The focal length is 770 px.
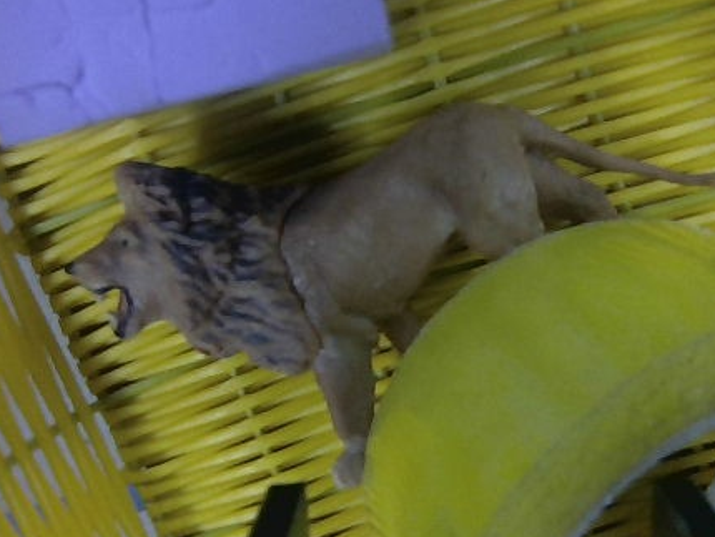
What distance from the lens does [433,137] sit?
151 mm

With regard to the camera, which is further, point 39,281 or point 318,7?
point 39,281

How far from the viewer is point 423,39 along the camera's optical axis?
0.168m

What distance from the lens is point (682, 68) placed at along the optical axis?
16.7 centimetres

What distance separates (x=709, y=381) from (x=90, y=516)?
0.145 metres

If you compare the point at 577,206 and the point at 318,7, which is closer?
the point at 318,7

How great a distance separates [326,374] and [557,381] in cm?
5.4

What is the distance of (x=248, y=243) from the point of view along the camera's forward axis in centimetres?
15.2

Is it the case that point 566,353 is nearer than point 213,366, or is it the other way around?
point 566,353

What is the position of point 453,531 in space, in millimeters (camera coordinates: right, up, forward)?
(15, -42, 123)

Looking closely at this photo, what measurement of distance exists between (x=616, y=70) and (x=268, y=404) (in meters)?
0.115

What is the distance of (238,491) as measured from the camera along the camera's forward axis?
0.200 m

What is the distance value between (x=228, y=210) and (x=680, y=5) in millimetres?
108

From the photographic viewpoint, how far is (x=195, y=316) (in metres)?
0.154

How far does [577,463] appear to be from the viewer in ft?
0.374

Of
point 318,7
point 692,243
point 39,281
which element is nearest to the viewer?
point 318,7

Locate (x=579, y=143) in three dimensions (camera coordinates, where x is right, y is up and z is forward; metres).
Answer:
(0.047, 0.027, 0.161)

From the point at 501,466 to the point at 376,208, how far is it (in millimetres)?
56

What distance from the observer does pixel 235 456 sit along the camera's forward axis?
0.198 meters

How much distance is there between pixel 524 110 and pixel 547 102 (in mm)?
17

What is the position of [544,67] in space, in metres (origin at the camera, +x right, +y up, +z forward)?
(0.042, 0.045, 0.169)

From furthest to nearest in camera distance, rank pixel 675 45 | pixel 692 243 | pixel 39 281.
pixel 39 281 > pixel 675 45 > pixel 692 243

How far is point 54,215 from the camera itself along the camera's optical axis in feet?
0.611
